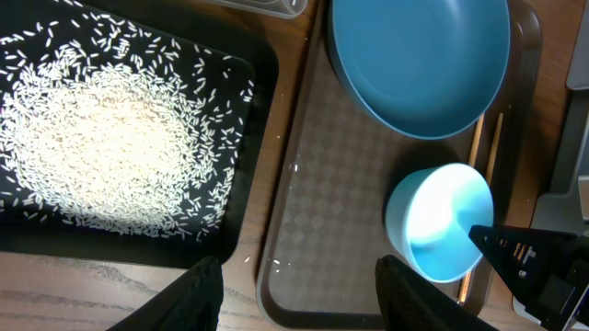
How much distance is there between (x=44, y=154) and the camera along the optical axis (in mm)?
218

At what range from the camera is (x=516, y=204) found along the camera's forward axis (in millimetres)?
398

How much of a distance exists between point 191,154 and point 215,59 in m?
0.084

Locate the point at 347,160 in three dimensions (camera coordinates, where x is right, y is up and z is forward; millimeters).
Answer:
(52, 6, 305)

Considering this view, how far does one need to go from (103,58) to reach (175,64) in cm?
5.1

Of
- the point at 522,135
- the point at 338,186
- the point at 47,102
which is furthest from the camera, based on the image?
the point at 522,135

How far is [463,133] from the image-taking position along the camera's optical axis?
35.5 cm

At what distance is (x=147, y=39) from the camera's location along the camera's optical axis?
0.235 metres

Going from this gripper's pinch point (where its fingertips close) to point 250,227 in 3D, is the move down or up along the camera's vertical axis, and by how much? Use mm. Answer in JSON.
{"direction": "down", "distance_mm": 24}

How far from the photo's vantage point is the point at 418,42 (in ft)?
1.047

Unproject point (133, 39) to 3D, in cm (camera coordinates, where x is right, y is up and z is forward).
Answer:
(-12.7, 9.9, 23.2)

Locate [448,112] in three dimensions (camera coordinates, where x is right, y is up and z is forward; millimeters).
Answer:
(158, 56, 309)

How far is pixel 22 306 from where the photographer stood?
223mm

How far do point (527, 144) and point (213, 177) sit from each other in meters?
0.406

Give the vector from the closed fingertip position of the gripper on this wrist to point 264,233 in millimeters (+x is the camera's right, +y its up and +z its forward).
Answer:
(-29, -31, 188)

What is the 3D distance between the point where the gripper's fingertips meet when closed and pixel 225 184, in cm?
18.2

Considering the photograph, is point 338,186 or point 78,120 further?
point 338,186

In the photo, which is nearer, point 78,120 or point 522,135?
point 78,120

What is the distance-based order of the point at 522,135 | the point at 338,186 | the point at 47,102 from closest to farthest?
the point at 47,102 < the point at 338,186 < the point at 522,135

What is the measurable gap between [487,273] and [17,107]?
0.499 meters

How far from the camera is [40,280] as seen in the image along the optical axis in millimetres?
225

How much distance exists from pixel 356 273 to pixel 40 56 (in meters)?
0.333

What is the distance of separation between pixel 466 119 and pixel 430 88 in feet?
0.177

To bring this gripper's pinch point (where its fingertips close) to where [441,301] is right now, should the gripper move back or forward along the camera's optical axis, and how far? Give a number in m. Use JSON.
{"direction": "back", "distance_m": 0.031}

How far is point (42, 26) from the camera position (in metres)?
0.212

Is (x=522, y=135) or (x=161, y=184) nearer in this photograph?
(x=161, y=184)

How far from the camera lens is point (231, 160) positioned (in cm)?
26.6
